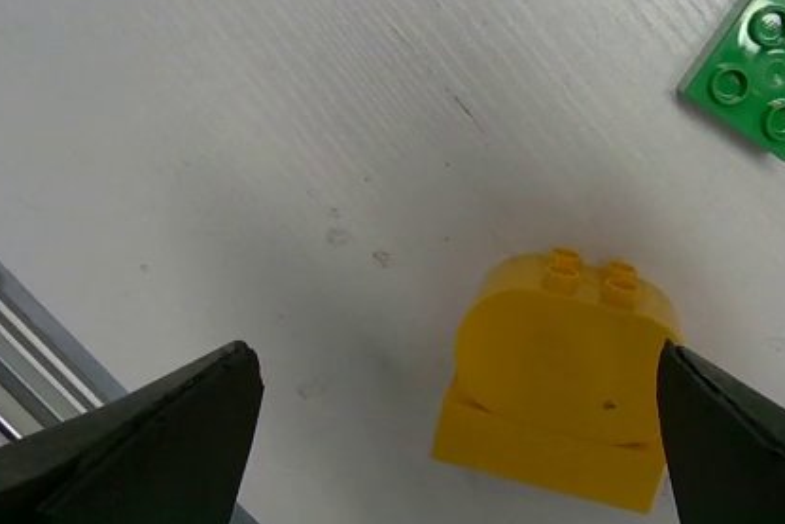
Question: Find: distance between gripper tips and the yellow lego at x=549, y=407. Answer in mm.
Answer: 59

Question: hmm, the green lego at x=776, y=67... left of my hand or right?
Answer: right

Question: Tell me the distance from the viewpoint to the green lego at x=776, y=67. Answer in mm.
Answer: 177

